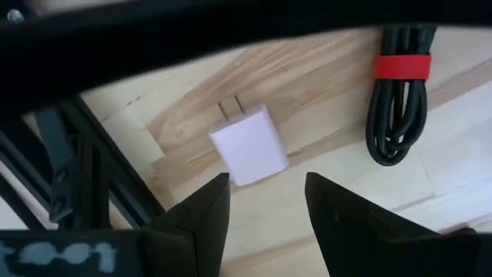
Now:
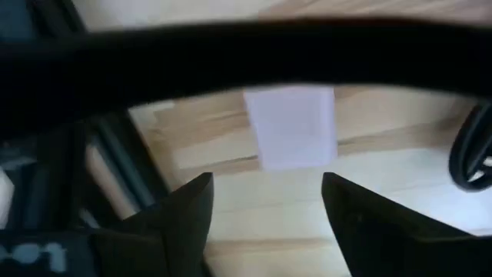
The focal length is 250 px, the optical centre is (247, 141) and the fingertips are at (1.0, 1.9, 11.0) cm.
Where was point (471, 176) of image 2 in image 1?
[388, 155]
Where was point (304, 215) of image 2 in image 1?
[277, 224]
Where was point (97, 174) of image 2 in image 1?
[115, 224]
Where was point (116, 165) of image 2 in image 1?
[128, 212]
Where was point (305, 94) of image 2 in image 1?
[252, 122]
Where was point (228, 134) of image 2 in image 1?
[206, 169]
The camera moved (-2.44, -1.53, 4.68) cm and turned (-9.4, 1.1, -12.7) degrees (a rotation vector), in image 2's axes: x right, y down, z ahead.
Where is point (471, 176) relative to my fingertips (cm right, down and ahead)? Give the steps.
Match in image 1: (388, 155)
Lens distortion: small
Corrected for the turn = (388, 155) rotated by (9.4, -1.1, 12.7) degrees = (379, 144)
Parallax in x = 379 - 471 = -92 px
Pixels from centre = 379 - 247 = 132 px
Depth = (focal length · move right - pixels from centre · move ahead) / parallax = (250 · (-2.44) - 132 · 4.68) / (-92) = (-610 - 617.76) / (-92) = -1227.76 / (-92) = 13.3 cm
Right of the camera ≈ 12.1 cm
Down from the camera ≈ 1.9 cm
From the fingertips = (right, down, depth) - fingertips = (12.1, 1.9, 13.3) - (1.0, 1.9, 11.0) = (11.1, 0.0, 2.3) cm
Between the fingers? no
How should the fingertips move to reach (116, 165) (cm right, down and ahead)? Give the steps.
Match in image 1: (128, 212)
Lens distortion: small
Corrected for the turn = (128, 212) rotated by (9.4, -1.1, 12.7) degrees = (117, 142)
Parallax in y = 142 - 165 = -23 px
Pixels from centre = 142 - 141 = 1 px
Depth = (focal length · move down - pixels from centre · move ahead) / parallax = (250 · (-1.53) - 1 · 4.68) / (-23) = (-382.5 - 4.68) / (-23) = -387.18 / (-23) = 16.8 cm
Right of the camera = (x - centre x) · depth / focal length = (116 - 247) · 16.8 / 250 = -8.8 cm
Down from the camera = (y - centre y) · depth / focal length = (165 - 141) · 16.8 / 250 = 1.6 cm
From the fingertips = (right, down, depth) - fingertips = (-8.8, 1.6, 16.8) - (1.0, 1.9, 11.0) = (-9.8, -0.3, 5.8) cm
Between the fingers? no
